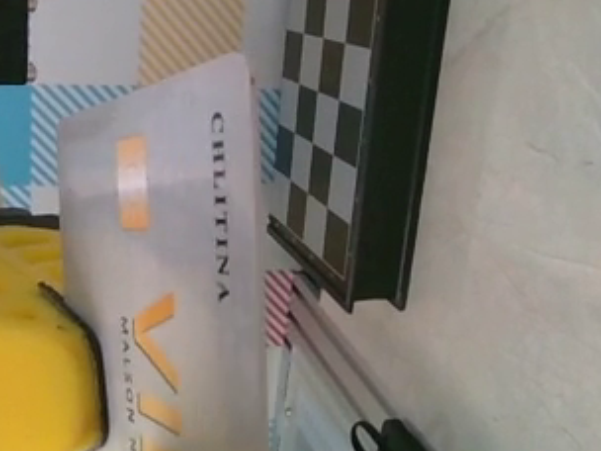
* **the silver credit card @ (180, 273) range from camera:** 0.081 metres
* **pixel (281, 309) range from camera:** 0.777 metres
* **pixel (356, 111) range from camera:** 0.533 metres
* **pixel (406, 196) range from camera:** 0.537 metres
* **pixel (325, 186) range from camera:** 0.583 metres
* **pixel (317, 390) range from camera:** 0.717 metres
